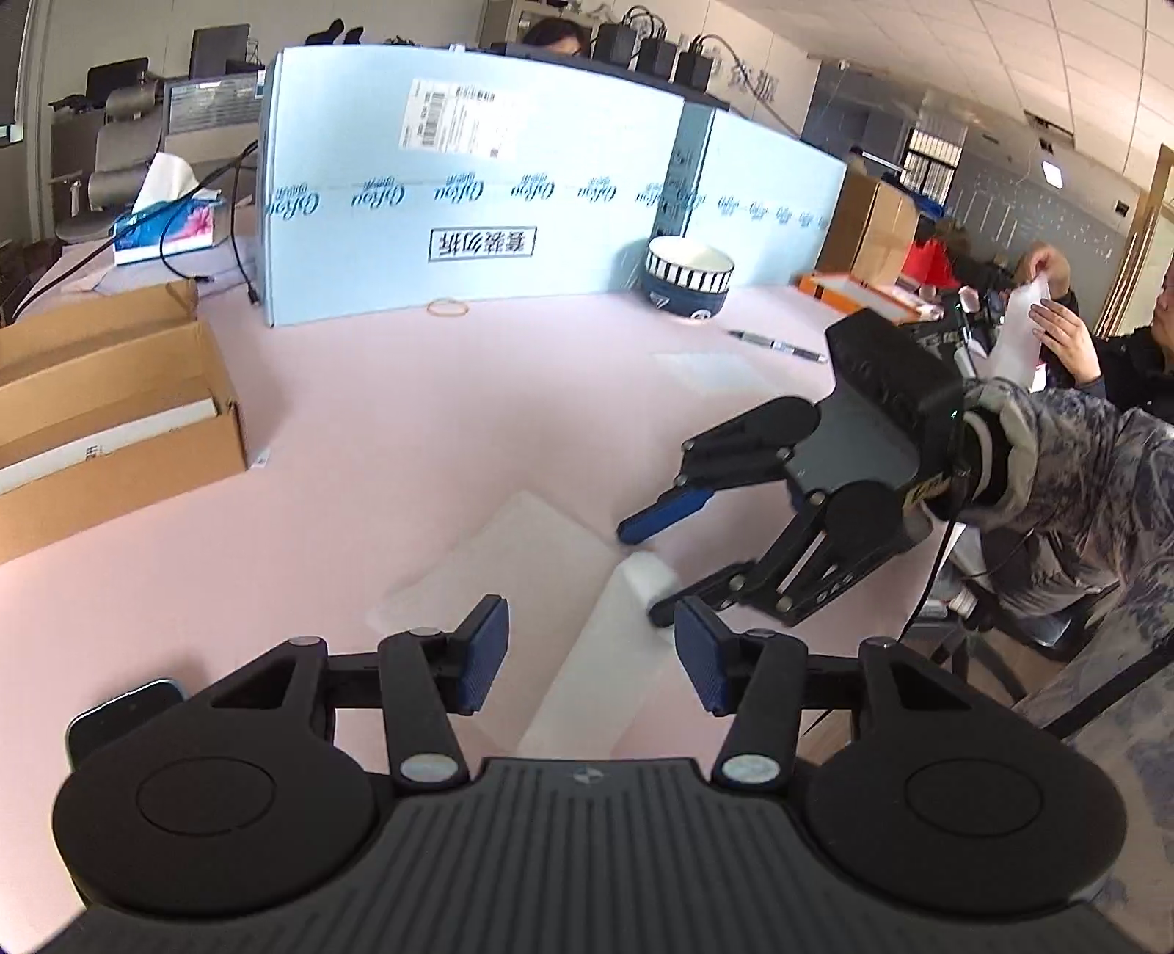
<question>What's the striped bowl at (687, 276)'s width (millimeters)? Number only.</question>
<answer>106</answer>
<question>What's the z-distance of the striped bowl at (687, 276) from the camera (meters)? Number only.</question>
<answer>0.621</answer>
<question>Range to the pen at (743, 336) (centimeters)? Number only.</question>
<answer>66.4</answer>
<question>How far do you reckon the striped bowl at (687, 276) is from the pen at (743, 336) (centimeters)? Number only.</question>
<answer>10.9</answer>
